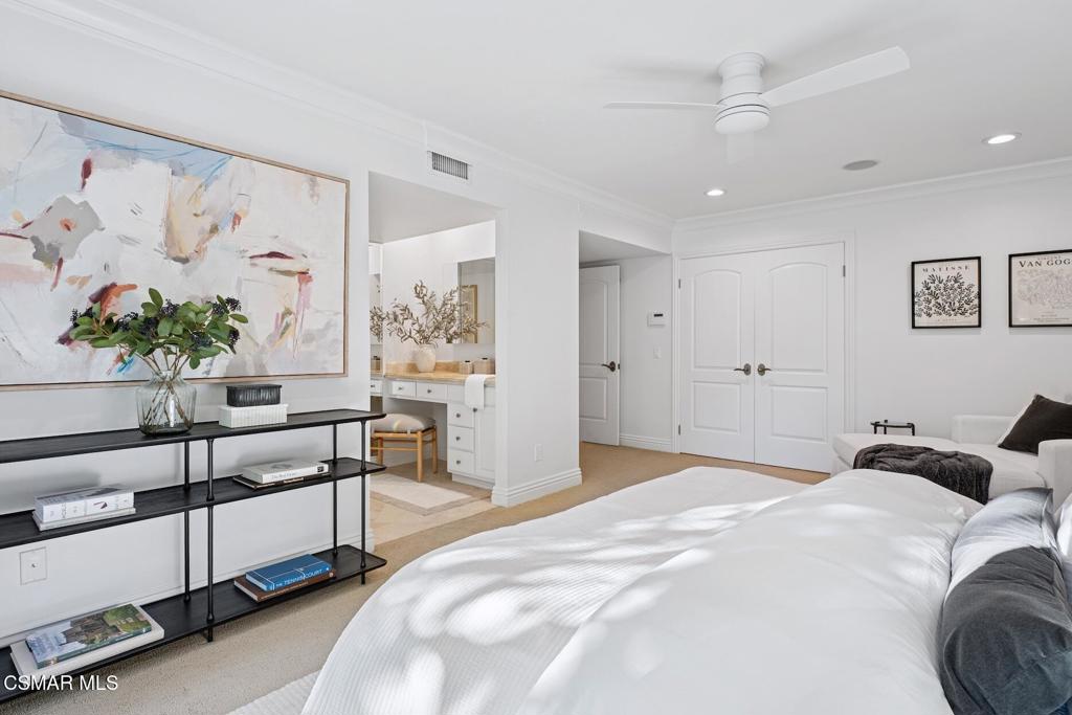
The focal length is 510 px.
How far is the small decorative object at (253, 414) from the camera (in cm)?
214.2
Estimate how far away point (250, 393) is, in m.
2.106
